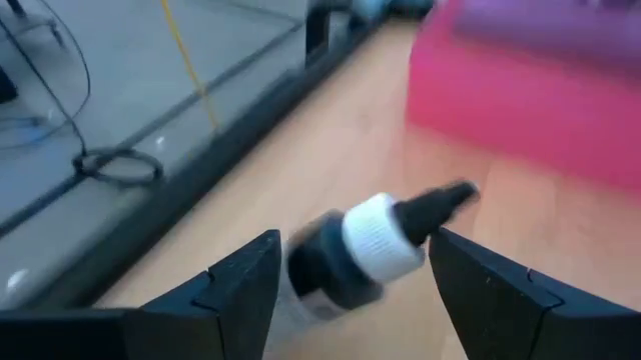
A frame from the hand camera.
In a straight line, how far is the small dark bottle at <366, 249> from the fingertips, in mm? 19
